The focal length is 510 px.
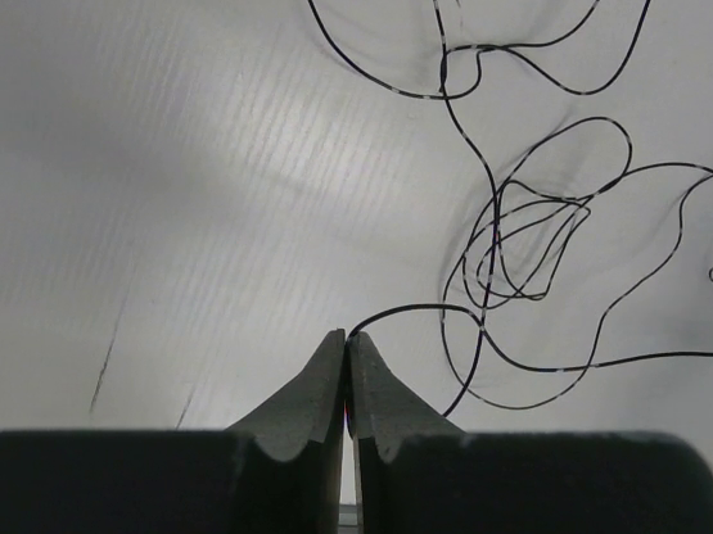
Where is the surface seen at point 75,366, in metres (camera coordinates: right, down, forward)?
(-0.126, 0.044, 0.216)

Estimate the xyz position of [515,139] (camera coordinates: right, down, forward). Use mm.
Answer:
(77, -62, 249)

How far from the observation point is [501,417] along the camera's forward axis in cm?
32.5

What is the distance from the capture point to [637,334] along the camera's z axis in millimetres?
339

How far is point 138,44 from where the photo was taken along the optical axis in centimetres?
17.9

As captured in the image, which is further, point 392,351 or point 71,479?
point 392,351

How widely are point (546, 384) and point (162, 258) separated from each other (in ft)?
0.823

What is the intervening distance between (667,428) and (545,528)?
17.90 inches

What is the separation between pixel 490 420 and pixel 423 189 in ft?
0.551

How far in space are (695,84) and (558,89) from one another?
91 millimetres

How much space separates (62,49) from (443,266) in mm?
188

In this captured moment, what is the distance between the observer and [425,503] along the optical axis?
28 mm

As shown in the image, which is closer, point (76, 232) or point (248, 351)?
point (76, 232)

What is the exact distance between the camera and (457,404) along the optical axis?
0.307m

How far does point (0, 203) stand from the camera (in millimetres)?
182

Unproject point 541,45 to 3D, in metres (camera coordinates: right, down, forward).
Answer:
(0.084, -0.101, 0.233)

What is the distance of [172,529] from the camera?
0.090 ft

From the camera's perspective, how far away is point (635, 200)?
292 mm

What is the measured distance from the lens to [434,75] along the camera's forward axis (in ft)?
0.730

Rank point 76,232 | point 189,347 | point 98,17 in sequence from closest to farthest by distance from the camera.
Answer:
point 98,17 < point 76,232 < point 189,347

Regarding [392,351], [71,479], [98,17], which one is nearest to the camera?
[71,479]

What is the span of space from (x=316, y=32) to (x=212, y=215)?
0.085 meters

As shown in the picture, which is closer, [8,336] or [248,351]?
[8,336]
